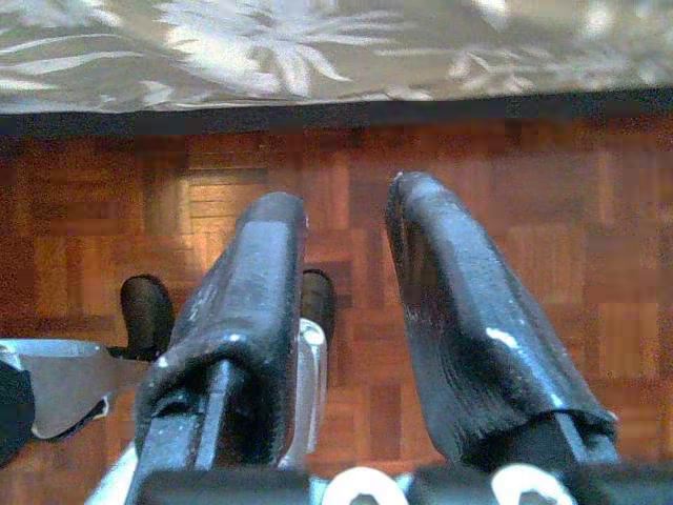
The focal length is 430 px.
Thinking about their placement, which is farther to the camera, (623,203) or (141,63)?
(623,203)

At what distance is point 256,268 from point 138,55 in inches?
15.03

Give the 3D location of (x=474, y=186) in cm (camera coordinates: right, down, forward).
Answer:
(23.9, -10.2, 69.4)

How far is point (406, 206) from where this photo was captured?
0.271ft

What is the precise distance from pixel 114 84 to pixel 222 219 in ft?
1.004

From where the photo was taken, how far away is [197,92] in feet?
1.446

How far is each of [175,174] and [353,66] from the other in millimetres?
395

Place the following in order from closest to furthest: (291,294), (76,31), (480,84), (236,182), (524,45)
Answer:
(291,294) < (76,31) < (524,45) < (480,84) < (236,182)

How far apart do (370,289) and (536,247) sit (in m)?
0.292

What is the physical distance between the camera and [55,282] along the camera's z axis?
0.696 metres

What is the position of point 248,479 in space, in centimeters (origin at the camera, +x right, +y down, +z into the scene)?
(-1.0, 2.8, 5.0)

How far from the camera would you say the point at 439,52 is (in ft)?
1.304

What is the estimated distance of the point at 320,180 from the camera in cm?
68.8

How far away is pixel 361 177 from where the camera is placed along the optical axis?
0.688 m

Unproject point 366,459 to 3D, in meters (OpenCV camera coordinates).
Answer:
(0.060, 0.364, 0.713)

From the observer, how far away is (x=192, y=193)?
688 millimetres

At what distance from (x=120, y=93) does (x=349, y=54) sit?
9.29 inches

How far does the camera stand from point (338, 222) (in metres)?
0.692

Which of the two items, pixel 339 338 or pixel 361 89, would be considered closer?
pixel 361 89

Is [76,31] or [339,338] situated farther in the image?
[339,338]

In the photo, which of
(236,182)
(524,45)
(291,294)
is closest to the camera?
(291,294)

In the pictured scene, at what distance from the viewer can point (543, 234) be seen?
69.8 cm

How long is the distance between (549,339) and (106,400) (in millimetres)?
502
